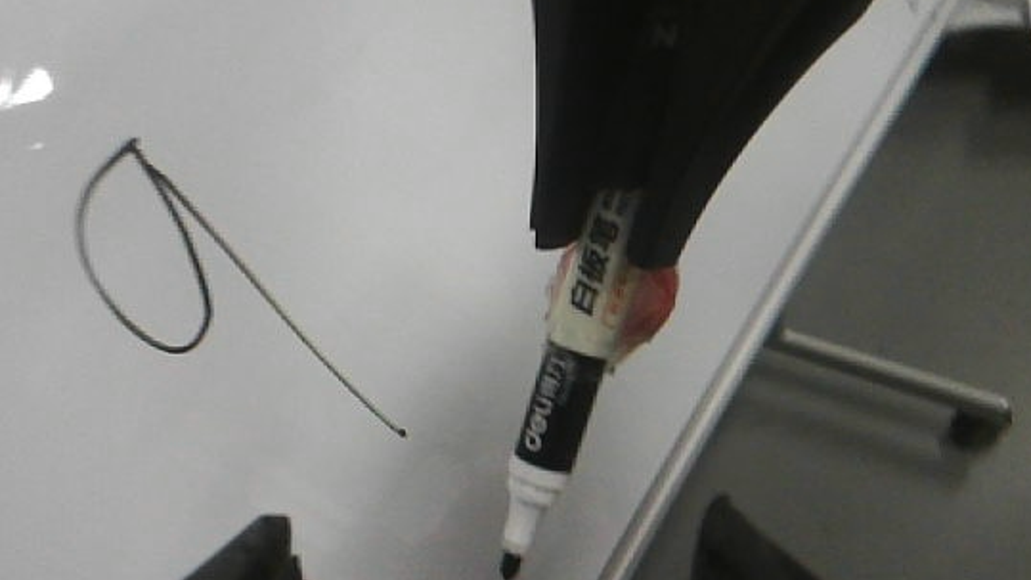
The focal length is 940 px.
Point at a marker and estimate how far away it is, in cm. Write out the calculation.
Position in the image: (595, 291)
Opposite edges: (537, 375), (595, 393)
Apparent size = √((595 − 537)² + (393 − 375)²) = 61 px
Actual size ≈ 1.4 cm
Depth = focal length × actual size / apparent size = 940 × 1.4 / 61 = 21.6 cm
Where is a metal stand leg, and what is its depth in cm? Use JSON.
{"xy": [984, 412], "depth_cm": 129.6}
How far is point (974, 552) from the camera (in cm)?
120.1
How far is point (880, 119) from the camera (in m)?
0.639
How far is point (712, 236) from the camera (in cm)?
52.1
